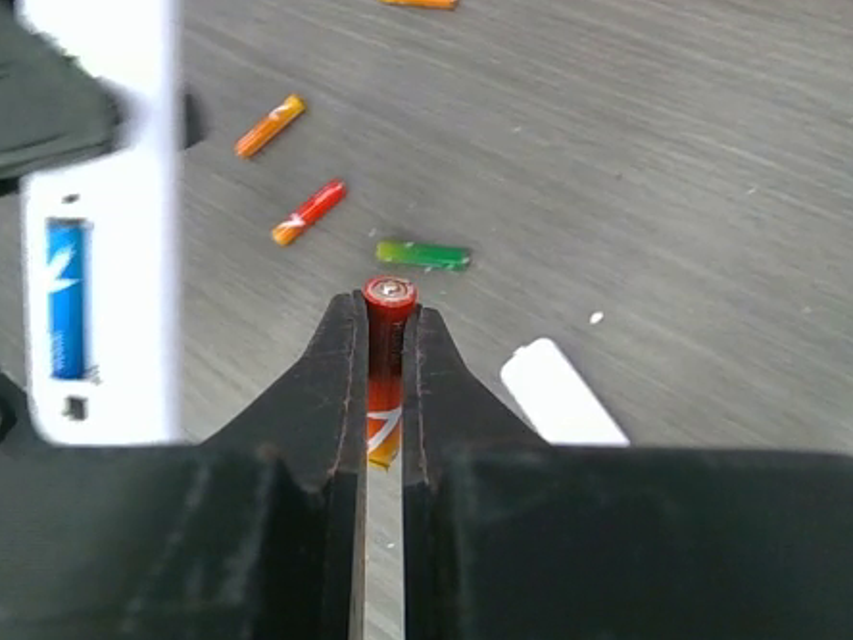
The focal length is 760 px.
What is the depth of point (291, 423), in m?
0.086
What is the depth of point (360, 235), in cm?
36.9
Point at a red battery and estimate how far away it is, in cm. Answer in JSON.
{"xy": [389, 295], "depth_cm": 14.6}
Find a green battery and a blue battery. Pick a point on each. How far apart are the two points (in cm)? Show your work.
Green battery: at (396, 252), depth ~ 35.1 cm
Blue battery: at (64, 233), depth ~ 19.3 cm
Offset in the image plane ~ 8.5 cm
Depth offset = 35.1 - 19.3 = 15.8 cm
Total distance = sqrt(offset in the image plane**2 + depth offset**2) = sqrt(8.5**2 + 15.8**2) = 17.9 cm
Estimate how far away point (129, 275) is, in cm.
19.1
